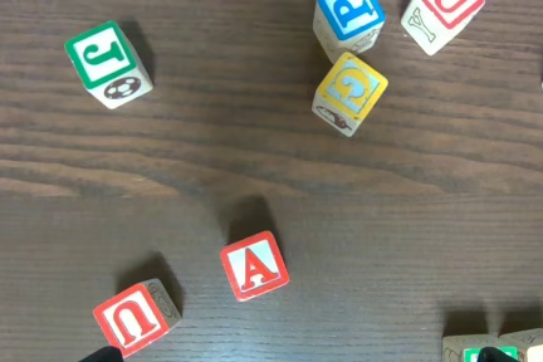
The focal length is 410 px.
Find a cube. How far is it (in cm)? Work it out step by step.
Position in the image: (352, 87)
Endpoints: (327, 122), (368, 65)
Apparent span = √((368 − 327)² + (122 − 65)²) = 70 px
Actual span ≈ 3.9 cm
Distance = focal length × actual span ÷ apparent span = 410 × 3.9 ÷ 70 = 22.8 cm
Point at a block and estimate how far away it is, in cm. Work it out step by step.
Position in the image: (101, 52)
Endpoints: (82, 79), (135, 53)
Apparent span = √((135 − 82)² + (79 − 53)²) = 59 px
Actual span ≈ 3.1 cm
Distance = focal length × actual span ÷ apparent span = 410 × 3.1 ÷ 59 = 21.5 cm
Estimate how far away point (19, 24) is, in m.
0.247
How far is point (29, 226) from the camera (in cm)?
24.1
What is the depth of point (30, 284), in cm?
23.9
